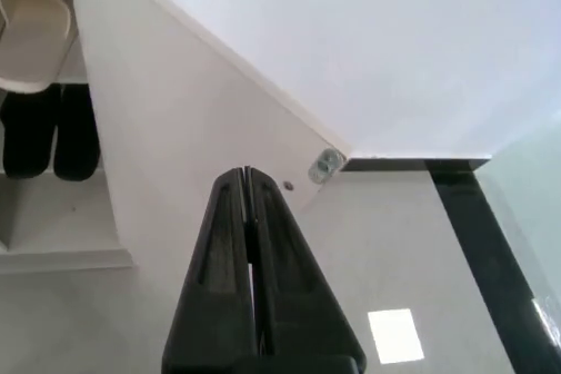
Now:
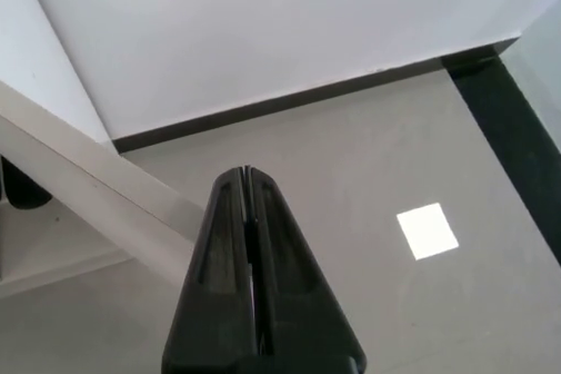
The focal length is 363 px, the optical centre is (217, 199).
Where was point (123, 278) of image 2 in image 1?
[112, 282]
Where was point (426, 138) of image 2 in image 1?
[406, 227]
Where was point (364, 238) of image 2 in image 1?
hidden
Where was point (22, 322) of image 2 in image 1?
[6, 299]
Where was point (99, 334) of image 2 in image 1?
[75, 329]
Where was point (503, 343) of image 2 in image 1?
out of view
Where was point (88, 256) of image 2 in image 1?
[91, 248]
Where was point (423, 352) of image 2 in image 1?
out of view
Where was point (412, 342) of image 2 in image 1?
out of view
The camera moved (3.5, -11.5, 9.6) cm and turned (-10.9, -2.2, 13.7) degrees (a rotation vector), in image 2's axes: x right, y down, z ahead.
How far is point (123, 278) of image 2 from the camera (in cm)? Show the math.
Match in image 1: (112, 282)
Lens distortion: small
Corrected for the turn = (112, 282) rotated by (10.9, 2.2, -13.7) degrees = (143, 232)
Parallax in y = 232 - 278 = -46 px
Pixels from centre = 232 - 199 = 33 px
Depth = (focal length × move down - pixels from centre × move ahead) / parallax = (363 × (-11.5) - 33 × 9.6) / (-46) = (-4174.5 - 316.8) / (-46) = -4491.3 / (-46) = 97.6 cm
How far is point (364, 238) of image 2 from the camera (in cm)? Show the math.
Match in image 1: hidden, so can't triangulate
Depth ≈ 109.1 cm
